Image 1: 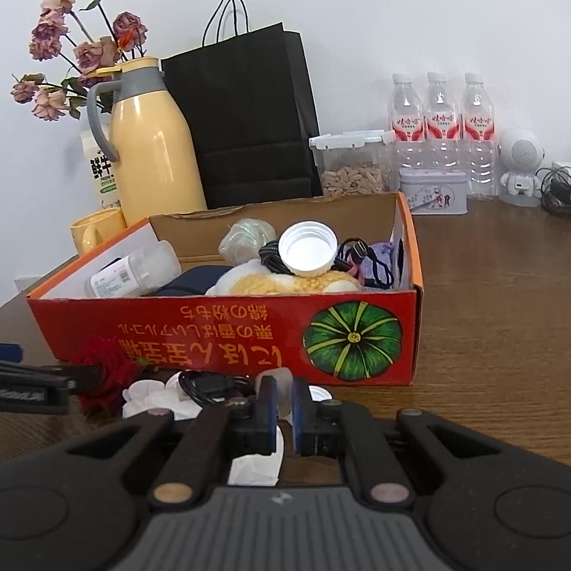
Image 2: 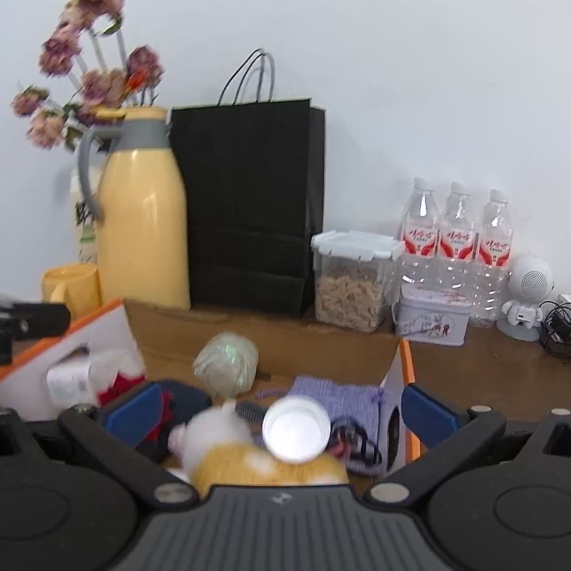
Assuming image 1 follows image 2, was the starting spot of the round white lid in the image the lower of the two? yes
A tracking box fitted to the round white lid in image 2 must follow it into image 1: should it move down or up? up
